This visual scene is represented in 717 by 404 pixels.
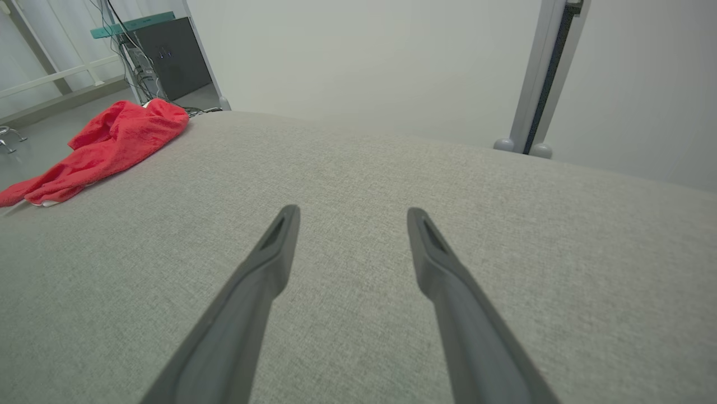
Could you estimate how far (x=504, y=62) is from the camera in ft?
1.63

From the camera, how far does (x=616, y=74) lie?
1.395 ft

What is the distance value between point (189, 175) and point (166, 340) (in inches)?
8.37

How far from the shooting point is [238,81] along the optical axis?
0.93 metres

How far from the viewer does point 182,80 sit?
2.05 metres

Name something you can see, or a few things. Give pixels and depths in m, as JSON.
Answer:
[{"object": "garment", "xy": [107, 146], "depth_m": 0.382}]

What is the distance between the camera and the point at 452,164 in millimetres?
306

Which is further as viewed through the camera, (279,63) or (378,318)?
(279,63)

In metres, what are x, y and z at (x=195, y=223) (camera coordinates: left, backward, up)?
(0.153, -0.259, -0.024)

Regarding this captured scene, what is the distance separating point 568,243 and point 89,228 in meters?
0.44

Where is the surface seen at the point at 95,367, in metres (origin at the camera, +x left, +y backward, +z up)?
(0.170, -0.169, -0.111)

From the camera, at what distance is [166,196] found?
30.3 cm

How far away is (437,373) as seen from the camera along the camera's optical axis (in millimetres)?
142

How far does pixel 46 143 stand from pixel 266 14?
2.15 meters

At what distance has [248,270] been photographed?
75 mm

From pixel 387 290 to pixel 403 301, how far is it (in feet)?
0.04

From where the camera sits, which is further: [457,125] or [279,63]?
[279,63]

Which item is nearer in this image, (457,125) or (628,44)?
(628,44)
